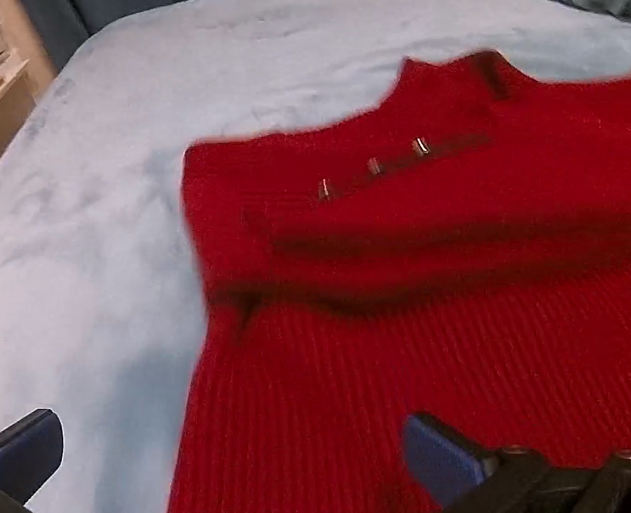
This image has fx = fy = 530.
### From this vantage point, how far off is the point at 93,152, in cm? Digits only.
48.7

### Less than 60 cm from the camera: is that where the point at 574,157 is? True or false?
True

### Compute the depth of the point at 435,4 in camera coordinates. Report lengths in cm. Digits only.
76.2

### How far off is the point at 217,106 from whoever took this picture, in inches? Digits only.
21.1

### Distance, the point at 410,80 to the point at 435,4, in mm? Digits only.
461

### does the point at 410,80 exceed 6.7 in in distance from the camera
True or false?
True

